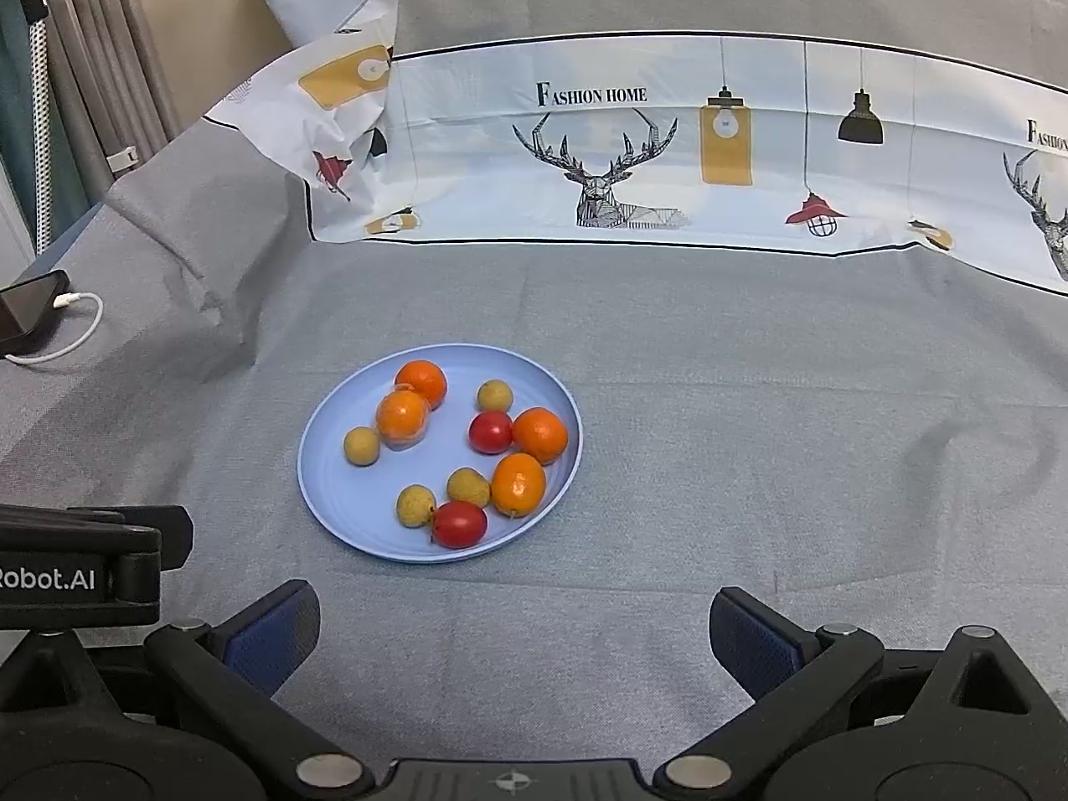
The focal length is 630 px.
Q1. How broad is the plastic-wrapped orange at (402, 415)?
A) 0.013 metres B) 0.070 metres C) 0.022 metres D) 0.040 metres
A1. D)

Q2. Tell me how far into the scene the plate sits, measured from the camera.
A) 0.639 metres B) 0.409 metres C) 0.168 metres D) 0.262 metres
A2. B)

